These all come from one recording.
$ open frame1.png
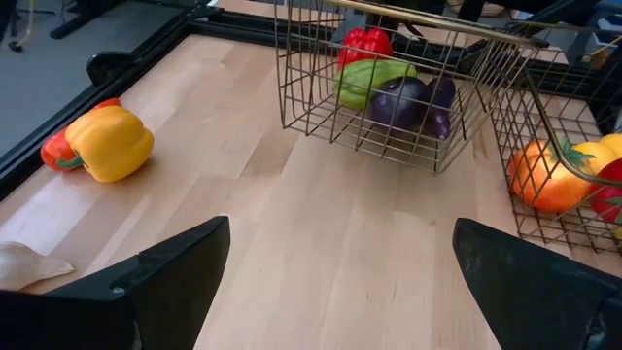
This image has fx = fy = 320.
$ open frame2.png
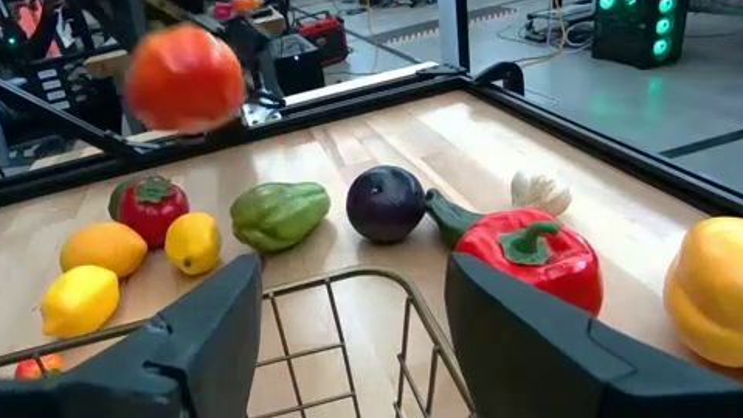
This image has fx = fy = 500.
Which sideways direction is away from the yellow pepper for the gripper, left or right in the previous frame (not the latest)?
right
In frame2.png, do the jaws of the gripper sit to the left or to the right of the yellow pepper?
left
